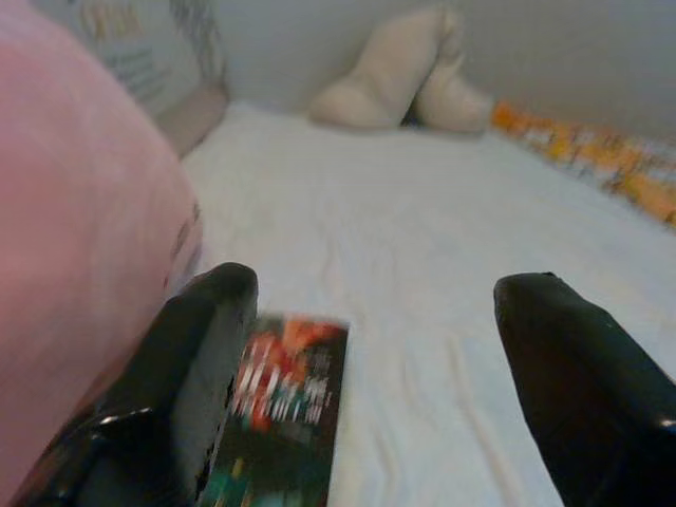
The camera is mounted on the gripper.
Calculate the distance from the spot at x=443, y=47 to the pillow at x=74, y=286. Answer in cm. Just about 110 centimetres.
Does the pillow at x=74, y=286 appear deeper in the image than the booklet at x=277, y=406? No.
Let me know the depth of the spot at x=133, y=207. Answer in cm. Approximately 28 centimetres.
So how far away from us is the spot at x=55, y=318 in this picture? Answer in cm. Approximately 20 centimetres.
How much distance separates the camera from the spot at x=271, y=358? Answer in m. 0.31 metres, roughly.
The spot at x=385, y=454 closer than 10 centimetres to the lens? No.
